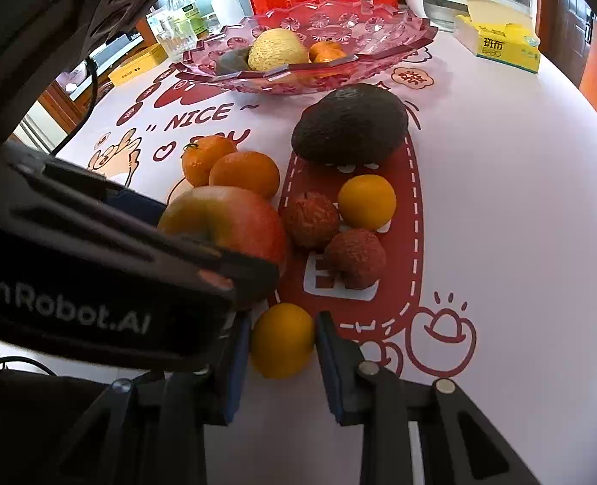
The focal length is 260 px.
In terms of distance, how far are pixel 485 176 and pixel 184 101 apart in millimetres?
361

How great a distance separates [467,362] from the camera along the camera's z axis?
108 millimetres

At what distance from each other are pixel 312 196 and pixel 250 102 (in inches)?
7.17

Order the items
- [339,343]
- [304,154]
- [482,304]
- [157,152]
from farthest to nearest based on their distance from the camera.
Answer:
1. [157,152]
2. [304,154]
3. [482,304]
4. [339,343]

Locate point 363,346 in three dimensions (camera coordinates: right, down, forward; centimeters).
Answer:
(3.4, 5.4, 12.5)

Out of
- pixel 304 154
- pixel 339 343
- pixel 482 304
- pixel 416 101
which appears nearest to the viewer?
pixel 339 343

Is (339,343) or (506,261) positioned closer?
(339,343)

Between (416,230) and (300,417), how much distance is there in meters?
0.126

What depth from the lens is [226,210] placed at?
0.111 metres

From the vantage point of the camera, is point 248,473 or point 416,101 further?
point 416,101

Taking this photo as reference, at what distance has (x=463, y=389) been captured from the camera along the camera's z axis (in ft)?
0.332

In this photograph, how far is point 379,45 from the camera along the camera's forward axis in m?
0.234

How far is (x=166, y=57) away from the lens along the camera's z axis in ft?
1.588

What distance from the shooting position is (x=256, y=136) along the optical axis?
219 millimetres

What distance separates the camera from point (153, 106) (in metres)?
0.325

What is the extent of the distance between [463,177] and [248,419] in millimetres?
211

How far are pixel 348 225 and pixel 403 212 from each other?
0.040 metres

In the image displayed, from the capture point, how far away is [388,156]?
0.158 metres

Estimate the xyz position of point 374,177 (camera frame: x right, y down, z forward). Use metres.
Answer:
(0.043, -0.037, 0.139)

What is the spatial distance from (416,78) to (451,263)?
220mm

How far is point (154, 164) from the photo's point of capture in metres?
0.237

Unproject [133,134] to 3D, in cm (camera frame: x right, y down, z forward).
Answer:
(-22.8, -15.5, 29.2)

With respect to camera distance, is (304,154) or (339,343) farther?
(304,154)
